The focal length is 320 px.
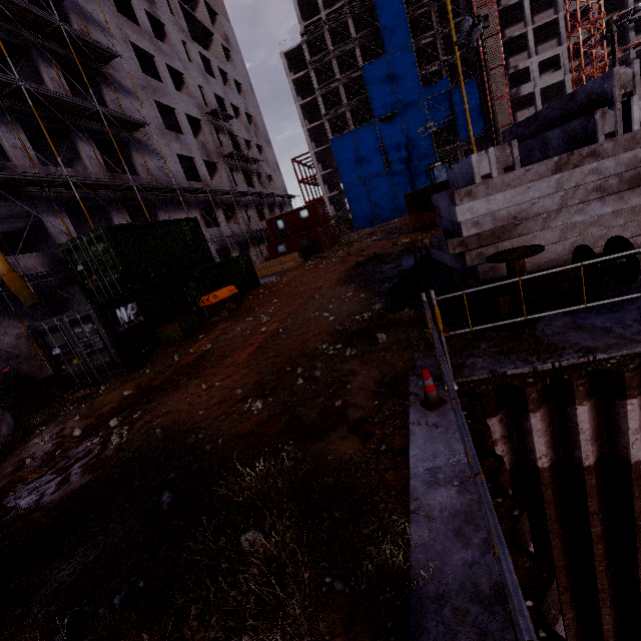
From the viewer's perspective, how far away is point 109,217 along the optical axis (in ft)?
63.9

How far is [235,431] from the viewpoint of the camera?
5.15 meters

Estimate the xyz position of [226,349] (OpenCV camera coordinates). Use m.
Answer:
(-2.92, 0.89, 9.98)

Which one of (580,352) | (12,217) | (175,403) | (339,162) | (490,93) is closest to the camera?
(580,352)

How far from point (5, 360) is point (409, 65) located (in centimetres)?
6132

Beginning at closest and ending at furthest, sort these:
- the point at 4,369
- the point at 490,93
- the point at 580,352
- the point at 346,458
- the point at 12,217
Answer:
the point at 346,458
the point at 580,352
the point at 4,369
the point at 12,217
the point at 490,93

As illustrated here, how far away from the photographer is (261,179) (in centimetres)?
4406

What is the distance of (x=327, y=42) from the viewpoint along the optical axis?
52.4 metres

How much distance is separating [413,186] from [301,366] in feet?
186

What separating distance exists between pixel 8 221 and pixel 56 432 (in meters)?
16.5

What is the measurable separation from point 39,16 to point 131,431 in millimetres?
21979

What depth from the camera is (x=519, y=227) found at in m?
6.14

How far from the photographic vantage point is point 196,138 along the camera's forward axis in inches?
1275

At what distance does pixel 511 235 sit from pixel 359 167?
5591 cm

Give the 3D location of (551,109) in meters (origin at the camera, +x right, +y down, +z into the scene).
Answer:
(4.84, -4.42, 6.71)

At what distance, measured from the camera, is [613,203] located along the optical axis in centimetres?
561

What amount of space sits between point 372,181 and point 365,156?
4234mm

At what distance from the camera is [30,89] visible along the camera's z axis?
14.5 meters

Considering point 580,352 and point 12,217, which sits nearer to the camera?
point 580,352

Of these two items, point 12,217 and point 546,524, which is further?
point 12,217

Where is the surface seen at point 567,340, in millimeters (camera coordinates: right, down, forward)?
(3496, 277, 4539)

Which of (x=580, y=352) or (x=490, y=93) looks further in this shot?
(x=490, y=93)

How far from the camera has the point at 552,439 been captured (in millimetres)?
4180
